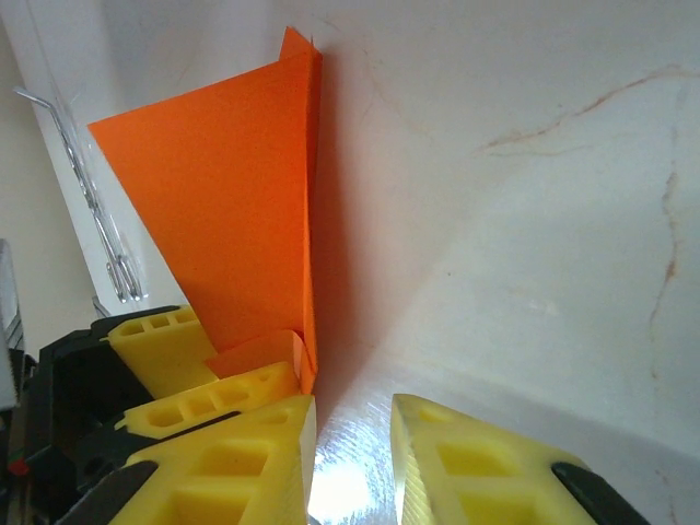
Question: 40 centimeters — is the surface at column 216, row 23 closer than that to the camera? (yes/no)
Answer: Yes

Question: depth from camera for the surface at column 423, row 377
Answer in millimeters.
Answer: About 142 millimeters

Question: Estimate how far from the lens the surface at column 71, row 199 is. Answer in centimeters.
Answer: About 53.0 centimeters

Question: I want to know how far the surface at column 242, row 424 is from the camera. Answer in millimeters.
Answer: About 76 millimeters

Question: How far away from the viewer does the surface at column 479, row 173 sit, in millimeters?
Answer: About 103 millimeters

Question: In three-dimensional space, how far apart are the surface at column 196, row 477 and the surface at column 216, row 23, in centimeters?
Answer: About 16.7 centimeters

